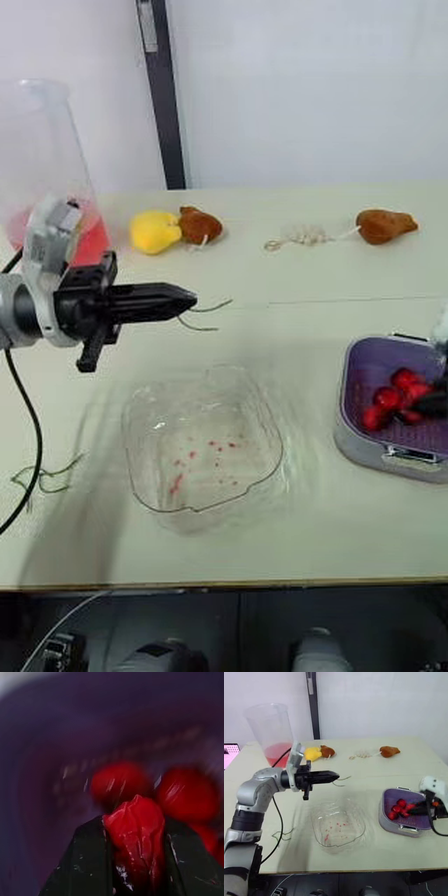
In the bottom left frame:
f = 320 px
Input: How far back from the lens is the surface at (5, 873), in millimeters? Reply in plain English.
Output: Relative to the camera, the surface at (5, 873) sits at a depth of 108 mm.
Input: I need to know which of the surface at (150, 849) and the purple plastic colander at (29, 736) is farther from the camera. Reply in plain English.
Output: Of the surface at (150, 849) and the purple plastic colander at (29, 736), the one farther from the camera is the purple plastic colander at (29, 736).
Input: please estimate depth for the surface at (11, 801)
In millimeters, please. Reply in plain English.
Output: Looking through the camera, the surface at (11, 801) is about 131 mm away.
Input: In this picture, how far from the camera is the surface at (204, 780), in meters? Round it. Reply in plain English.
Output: The distance from the camera to the surface at (204, 780) is 0.15 m.
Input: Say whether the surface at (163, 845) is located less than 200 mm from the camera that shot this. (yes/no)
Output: Yes
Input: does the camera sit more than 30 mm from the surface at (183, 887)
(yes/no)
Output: Yes
